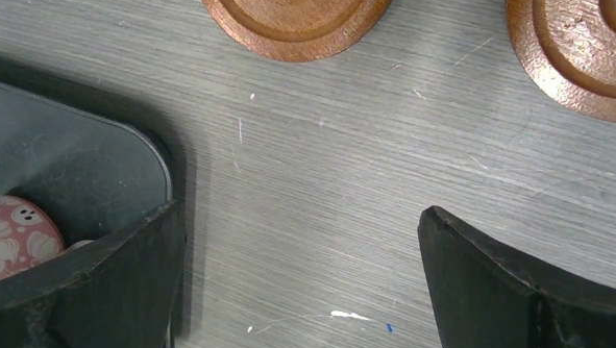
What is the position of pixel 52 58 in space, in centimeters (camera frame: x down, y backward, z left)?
(-7.9, -30.3, 17.4)

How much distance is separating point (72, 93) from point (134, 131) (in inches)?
2.47

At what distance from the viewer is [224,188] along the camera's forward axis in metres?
0.304

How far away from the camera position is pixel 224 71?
262 mm

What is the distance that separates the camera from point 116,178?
1.092 feet

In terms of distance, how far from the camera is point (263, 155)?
281mm

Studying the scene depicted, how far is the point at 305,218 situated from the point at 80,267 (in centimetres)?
20.6

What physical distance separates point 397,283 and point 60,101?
0.260 meters

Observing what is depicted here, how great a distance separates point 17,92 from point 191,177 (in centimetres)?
14.2

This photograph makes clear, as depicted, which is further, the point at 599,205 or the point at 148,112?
the point at 148,112

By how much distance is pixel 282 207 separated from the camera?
0.966ft

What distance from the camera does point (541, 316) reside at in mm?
72

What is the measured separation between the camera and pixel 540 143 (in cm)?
22.0

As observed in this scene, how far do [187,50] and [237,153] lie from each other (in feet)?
0.228

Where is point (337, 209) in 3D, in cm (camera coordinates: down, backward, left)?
(2.2, -28.0, -1.8)

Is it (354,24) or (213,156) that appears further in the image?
(213,156)

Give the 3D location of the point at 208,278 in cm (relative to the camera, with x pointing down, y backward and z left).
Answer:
(8.1, -35.2, 7.7)

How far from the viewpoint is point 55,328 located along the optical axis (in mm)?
74

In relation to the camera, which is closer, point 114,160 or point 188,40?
point 188,40

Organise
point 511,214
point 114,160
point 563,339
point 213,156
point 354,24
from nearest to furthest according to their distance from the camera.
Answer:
point 563,339
point 354,24
point 511,214
point 213,156
point 114,160

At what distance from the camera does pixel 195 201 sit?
0.319 m

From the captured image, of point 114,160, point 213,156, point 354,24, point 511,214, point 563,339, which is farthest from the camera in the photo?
point 114,160

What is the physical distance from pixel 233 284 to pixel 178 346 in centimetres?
11.3
